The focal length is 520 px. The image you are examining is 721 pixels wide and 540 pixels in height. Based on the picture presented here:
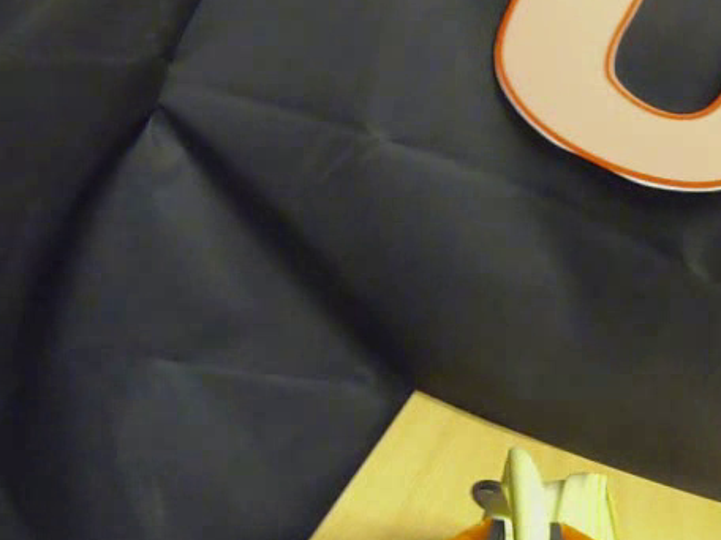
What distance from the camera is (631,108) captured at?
1.291 ft

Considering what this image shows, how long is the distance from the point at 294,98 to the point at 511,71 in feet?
0.73

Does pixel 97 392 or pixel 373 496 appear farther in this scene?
pixel 97 392

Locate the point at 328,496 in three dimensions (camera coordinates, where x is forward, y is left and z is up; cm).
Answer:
(69.0, 6.9, -37.4)

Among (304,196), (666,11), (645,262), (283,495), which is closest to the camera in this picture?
(666,11)

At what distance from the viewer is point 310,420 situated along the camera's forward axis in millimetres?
670

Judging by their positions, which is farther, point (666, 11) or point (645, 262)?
point (645, 262)

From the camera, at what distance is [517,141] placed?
457mm

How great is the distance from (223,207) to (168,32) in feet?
0.81

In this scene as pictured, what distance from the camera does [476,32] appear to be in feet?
1.42

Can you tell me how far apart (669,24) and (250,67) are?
16.65 inches

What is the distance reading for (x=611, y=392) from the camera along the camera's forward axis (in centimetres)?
51.9

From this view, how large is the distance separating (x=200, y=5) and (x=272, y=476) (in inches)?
27.27

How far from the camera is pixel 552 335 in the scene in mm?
520

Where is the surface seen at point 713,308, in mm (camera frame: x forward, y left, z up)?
(424, -357, -39)

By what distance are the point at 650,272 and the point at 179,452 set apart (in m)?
0.65

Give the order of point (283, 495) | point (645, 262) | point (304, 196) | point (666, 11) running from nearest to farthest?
point (666, 11) → point (645, 262) → point (304, 196) → point (283, 495)

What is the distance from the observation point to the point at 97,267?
1.828ft

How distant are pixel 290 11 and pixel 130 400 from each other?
55.0 cm

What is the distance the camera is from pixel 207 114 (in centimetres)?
53.9

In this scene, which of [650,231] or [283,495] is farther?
[283,495]

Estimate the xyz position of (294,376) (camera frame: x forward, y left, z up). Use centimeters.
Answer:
(66.4, 9.3, -15.6)

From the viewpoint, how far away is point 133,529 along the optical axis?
637mm
